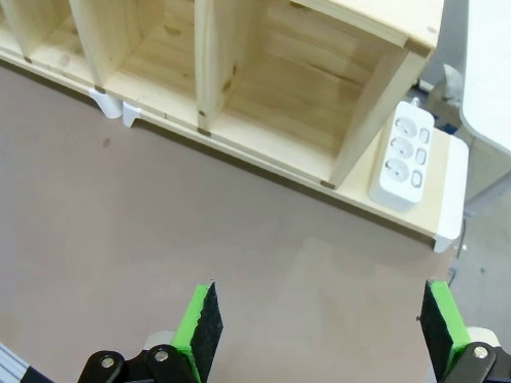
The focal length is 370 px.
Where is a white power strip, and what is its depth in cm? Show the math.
Pixel: (399, 176)
Opposite edges: (380, 150), (428, 163)
Apparent span = sqrt((428 - 380)^2 + (163 - 150)^2) = 50 px
Actual span: about 7.6 cm
Distance from the camera = focal length * actual span / apparent span = 370 * 7.6 / 50 = 56.2 cm
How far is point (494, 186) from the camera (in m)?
1.036
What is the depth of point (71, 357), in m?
0.389
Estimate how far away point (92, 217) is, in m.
0.476
